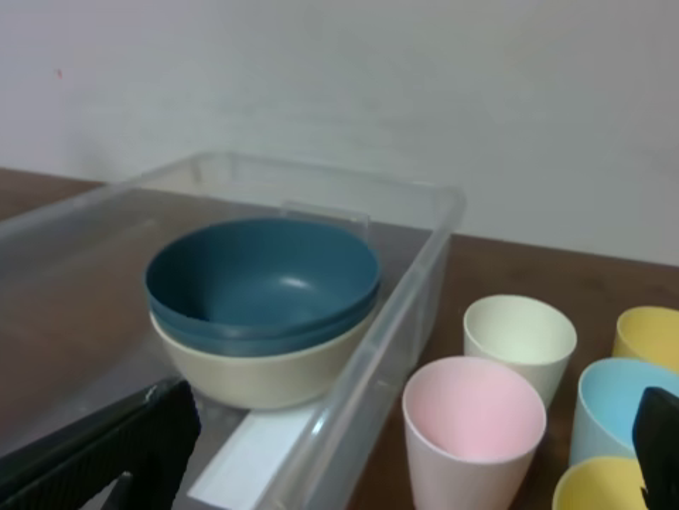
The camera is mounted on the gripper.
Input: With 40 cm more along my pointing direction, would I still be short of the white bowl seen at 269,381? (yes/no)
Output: no
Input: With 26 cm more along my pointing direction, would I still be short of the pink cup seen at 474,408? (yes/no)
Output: no
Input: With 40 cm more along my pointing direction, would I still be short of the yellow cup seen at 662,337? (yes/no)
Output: no
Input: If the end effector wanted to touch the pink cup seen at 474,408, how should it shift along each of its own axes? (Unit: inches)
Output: right by 1.6 in / down by 5.4 in / forward by 6.0 in
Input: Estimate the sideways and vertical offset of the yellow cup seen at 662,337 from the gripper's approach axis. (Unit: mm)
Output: right by 191 mm / down by 131 mm
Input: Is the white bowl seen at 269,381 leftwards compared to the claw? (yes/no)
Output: yes
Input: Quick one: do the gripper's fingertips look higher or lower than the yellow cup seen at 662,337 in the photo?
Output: lower
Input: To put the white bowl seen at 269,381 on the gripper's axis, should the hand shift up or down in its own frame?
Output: down
